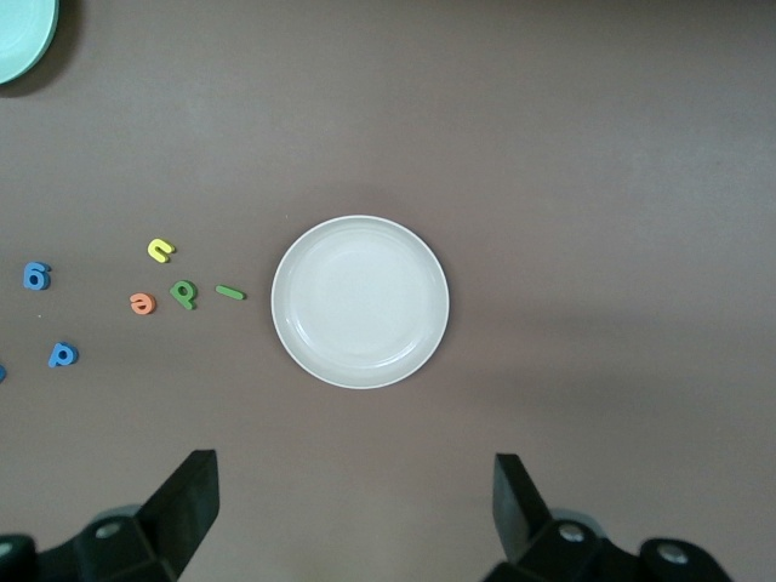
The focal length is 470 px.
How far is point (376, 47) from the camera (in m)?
0.498
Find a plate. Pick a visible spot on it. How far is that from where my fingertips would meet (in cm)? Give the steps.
Where the fingertips would meet: at (360, 464), depth ~ 16.4 cm
Plate: at (359, 287), depth ~ 54.2 cm
Ahead = object depth - fingertip depth = 54.2 - 16.4 = 37.8 cm
Right of the fingertips ~ -2.6 cm
Down from the fingertips ~ -6.6 cm
Distance = sqrt(ahead**2 + right**2 + down**2) = sqrt(37.8**2 + (-2.6)**2 + (-6.6)**2) = 38.5 cm
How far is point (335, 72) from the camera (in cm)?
50.4
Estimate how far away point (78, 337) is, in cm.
56.8
